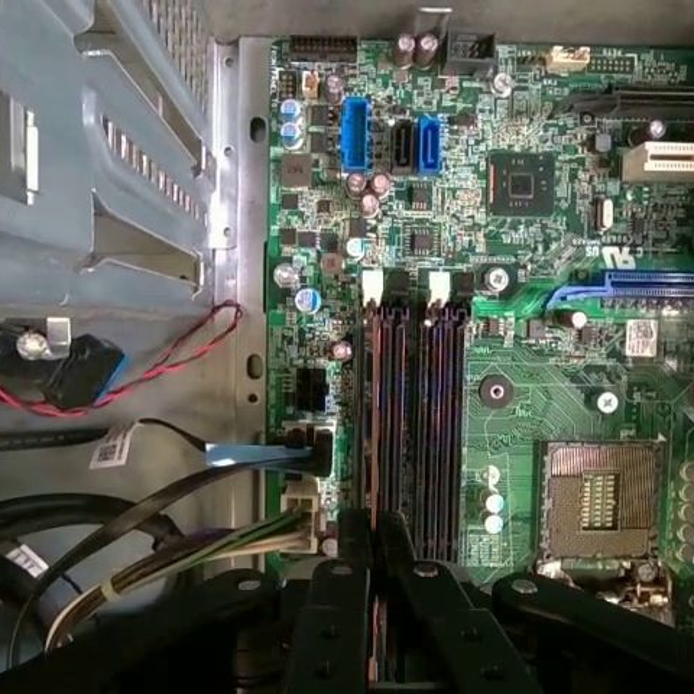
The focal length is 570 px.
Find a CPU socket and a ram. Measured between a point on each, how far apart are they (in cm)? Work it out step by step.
CPU socket: at (600, 499), depth ≈ 20.3 cm
Ram: at (369, 405), depth ≈ 19.5 cm
Offset in the image plane ≈ 9.0 cm
Depth offset = 20.3 − 19.5 = 0.8 cm
Distance = √(offset in the image plane² + depth offset²) = √(9.0² + 0.8²) = 9.0 cm
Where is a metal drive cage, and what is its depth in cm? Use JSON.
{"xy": [41, 143], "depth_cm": 7.4}
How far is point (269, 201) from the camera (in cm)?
19.7
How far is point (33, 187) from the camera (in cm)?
7.2
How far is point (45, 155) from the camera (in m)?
0.07
